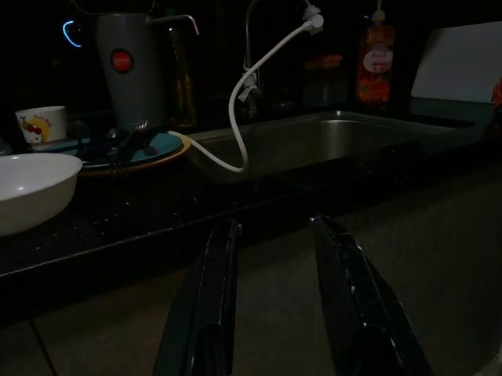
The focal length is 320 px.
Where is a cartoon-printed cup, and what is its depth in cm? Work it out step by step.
Pixel: (44, 124)
Edge pixels: (40, 107), (45, 142)
Apparent size = sqrt((45 - 40)^2 + (142 - 107)^2) = 35 px
True size ≈ 6.8 cm
Distance = focal length * true size / apparent size = 320 * 6.8 / 35 = 62.2 cm
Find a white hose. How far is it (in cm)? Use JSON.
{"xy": [307, 25], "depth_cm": 75.2}
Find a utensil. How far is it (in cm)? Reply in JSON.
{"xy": [44, 192], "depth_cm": 30.2}
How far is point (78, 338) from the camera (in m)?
0.331
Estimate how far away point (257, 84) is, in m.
0.837
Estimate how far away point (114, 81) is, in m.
0.657
